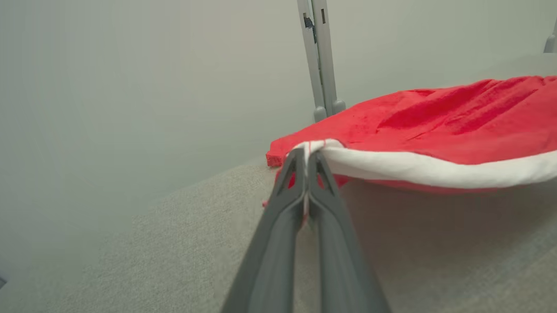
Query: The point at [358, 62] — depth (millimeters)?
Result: approx. 730 millimeters
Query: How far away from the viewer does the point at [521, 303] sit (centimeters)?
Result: approx. 15.7 centimeters
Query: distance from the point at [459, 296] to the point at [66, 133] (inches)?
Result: approx. 29.2 inches
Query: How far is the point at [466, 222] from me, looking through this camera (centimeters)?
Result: approx. 21.3 centimeters
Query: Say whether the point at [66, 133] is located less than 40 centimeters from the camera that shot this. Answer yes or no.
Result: no
